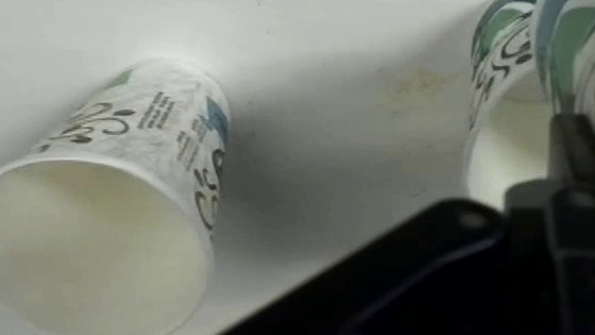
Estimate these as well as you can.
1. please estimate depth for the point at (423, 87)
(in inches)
Its depth is about 14.8 inches.
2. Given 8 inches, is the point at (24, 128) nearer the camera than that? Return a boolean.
false
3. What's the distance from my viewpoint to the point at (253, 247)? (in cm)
That's 43.3 centimeters.
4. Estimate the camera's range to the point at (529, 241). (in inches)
Depth: 4.8 inches.
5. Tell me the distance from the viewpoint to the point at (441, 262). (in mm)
Approximately 111 millimeters.
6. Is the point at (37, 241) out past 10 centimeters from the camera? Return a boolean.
true
